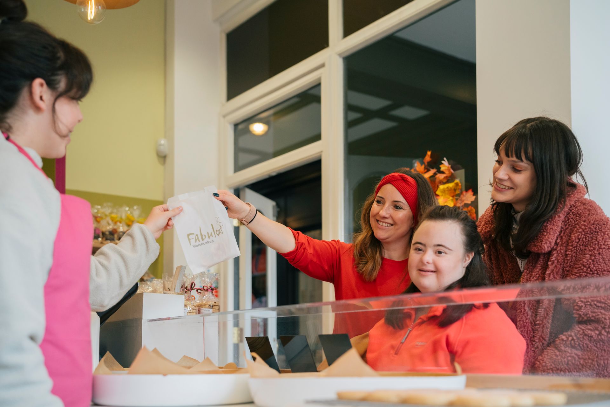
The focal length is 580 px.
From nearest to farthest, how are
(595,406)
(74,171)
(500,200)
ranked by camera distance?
(595,406) < (500,200) < (74,171)

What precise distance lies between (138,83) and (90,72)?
375 centimetres

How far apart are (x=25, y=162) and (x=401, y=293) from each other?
1.35 m

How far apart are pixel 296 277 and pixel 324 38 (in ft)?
6.03

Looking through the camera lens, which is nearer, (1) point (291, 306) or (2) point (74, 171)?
(1) point (291, 306)

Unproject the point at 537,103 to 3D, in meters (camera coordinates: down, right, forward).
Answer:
(-0.39, 0.91, 2.28)

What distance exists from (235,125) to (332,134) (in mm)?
1282

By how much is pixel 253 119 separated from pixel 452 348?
3.78m

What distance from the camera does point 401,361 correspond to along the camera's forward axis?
1007 mm

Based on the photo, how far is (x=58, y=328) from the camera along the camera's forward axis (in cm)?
91

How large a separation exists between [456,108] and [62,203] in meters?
2.45

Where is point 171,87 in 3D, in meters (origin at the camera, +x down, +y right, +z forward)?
(-0.93, -1.07, 4.68)

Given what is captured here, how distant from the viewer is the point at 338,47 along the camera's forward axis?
12.4ft

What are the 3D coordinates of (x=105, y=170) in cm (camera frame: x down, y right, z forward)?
(-25, -150, 440)

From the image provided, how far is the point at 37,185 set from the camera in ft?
3.04

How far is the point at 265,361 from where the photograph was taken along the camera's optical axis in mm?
1158

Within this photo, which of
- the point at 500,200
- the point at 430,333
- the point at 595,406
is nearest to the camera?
the point at 595,406

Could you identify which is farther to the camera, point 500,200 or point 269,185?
point 269,185

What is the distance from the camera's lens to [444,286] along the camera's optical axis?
1504mm

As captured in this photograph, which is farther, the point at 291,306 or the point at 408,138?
the point at 408,138

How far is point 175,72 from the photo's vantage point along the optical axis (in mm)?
4668

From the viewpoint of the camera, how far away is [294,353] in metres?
1.15

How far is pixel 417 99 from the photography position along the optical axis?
3295mm
